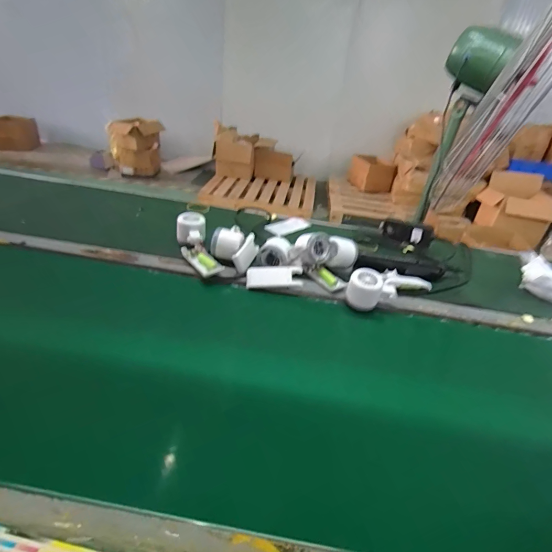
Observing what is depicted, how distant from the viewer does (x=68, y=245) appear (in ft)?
2.271

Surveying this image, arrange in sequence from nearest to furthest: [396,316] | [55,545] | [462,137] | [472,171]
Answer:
1. [55,545]
2. [396,316]
3. [462,137]
4. [472,171]

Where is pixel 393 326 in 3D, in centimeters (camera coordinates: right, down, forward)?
(20.4, 8.8, 61.8)

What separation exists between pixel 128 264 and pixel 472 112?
106.0 centimetres

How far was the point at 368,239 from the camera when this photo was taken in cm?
87.7

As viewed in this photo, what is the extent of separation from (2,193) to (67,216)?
0.671 ft

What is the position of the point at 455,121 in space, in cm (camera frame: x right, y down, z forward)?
(55.0, -47.5, 109.7)

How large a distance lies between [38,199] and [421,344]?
90.4 centimetres

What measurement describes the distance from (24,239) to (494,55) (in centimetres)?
122.0

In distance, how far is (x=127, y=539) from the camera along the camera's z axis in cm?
29.8

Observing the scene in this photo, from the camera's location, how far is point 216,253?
710mm

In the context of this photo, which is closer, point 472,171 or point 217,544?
point 217,544

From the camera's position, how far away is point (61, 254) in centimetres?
68.0

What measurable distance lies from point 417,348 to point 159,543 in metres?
0.447

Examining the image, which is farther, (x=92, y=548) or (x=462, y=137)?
(x=462, y=137)

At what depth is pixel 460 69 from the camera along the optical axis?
999mm

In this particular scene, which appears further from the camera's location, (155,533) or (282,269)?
(282,269)

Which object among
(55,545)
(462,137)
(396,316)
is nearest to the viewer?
(55,545)

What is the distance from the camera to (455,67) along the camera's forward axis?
101.2 centimetres

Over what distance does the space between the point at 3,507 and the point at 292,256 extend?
0.521 meters

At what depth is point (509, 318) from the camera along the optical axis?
0.662m

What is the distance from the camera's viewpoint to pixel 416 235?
86.2 cm

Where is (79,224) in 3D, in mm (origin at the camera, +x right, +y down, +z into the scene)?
(-465, -123, 843)
